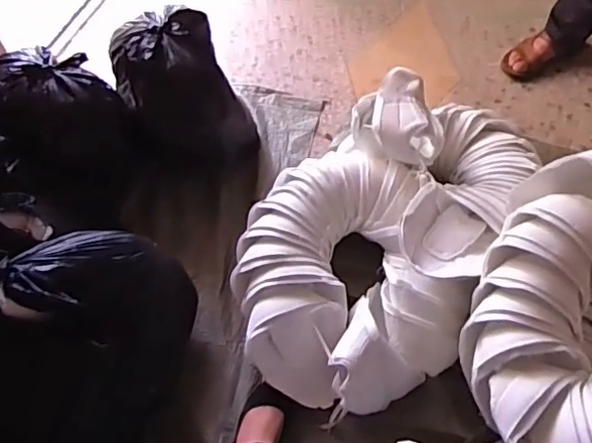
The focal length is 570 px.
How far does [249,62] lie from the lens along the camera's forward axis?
169.7 cm

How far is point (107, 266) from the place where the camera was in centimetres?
97.1

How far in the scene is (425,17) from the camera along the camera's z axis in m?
1.76

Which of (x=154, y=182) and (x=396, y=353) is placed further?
(x=154, y=182)

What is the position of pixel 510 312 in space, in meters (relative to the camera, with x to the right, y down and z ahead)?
(0.348, 0.148, 0.921)

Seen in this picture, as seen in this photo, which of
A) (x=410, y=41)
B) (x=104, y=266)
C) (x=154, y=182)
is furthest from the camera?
(x=410, y=41)

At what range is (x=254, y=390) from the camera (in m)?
1.08

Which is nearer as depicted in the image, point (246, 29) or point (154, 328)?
point (154, 328)

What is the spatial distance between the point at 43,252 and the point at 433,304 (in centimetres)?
69.4

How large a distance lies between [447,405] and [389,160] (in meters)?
0.49

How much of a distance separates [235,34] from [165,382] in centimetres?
114.5

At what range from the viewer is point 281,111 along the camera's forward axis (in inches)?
61.42

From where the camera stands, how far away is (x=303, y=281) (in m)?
1.09

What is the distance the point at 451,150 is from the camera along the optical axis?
1.28 metres

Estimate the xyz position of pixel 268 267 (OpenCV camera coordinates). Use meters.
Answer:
(-0.055, 0.090, 1.122)

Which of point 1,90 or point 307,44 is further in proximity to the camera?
point 307,44

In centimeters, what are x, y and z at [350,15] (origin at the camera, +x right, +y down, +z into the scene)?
(17.5, -65.5, 180.8)

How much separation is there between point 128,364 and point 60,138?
0.52 metres

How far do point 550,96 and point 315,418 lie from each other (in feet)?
3.53

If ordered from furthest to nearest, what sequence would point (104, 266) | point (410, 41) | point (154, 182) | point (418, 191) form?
point (410, 41) > point (154, 182) > point (418, 191) > point (104, 266)

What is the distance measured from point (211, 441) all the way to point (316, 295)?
32.8 cm

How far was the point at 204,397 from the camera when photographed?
1.10 metres

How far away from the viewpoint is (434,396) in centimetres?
104.8
